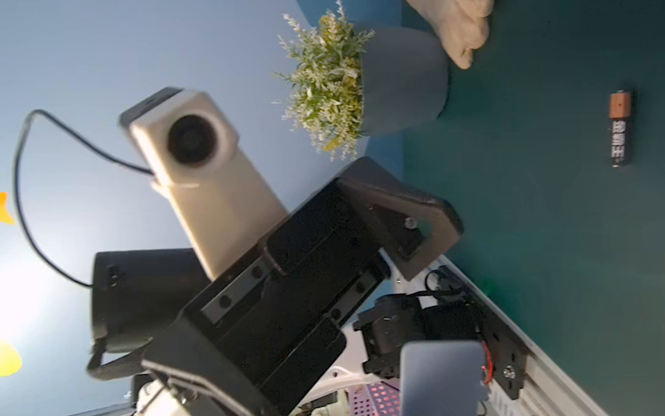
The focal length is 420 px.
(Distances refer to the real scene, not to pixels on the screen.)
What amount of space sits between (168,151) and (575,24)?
0.994ft

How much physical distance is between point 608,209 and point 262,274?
0.841 feet

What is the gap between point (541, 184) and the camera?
1.194 feet

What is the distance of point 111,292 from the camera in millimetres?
250

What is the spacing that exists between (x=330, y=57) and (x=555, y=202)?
270 millimetres

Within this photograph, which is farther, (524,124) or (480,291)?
(480,291)

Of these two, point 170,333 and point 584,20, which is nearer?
point 170,333

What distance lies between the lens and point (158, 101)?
19.5 cm

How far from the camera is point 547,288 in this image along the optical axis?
14.59 inches

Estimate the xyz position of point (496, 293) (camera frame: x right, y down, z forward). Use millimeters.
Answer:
(186, 89, 454)

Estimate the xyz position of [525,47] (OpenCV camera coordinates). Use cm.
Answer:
(17.5, -13.5, 37.0)

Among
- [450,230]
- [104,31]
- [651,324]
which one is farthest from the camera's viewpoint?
[104,31]

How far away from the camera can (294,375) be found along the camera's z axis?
0.197 meters

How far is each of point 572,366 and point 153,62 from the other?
0.637 meters

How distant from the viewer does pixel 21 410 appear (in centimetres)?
76.1

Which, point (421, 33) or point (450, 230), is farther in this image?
point (421, 33)

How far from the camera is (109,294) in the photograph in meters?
0.250

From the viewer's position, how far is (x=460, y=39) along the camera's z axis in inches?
17.72

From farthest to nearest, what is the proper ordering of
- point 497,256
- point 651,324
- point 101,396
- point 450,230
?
1. point 101,396
2. point 497,256
3. point 651,324
4. point 450,230

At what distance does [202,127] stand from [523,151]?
306 millimetres

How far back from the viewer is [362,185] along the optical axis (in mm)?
210

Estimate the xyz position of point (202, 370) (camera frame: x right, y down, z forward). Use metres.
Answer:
(-0.051, 0.061, 0.175)

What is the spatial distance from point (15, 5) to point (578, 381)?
77.1 centimetres
